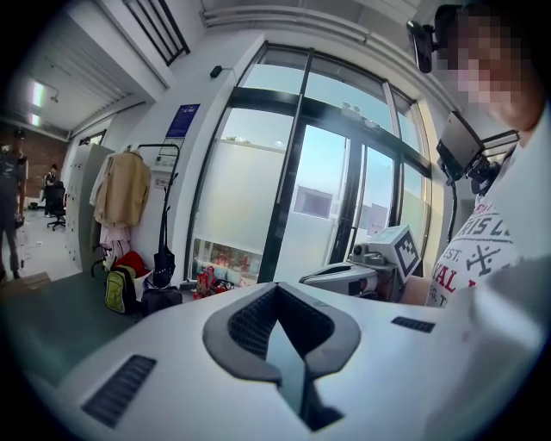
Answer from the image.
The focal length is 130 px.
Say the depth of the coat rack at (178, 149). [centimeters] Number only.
91
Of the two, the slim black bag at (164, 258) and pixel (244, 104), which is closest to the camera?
slim black bag at (164, 258)
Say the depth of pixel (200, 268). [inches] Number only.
65
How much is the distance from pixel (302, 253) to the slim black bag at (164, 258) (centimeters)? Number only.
140
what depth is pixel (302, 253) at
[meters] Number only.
1.49
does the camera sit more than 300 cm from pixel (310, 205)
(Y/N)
N.
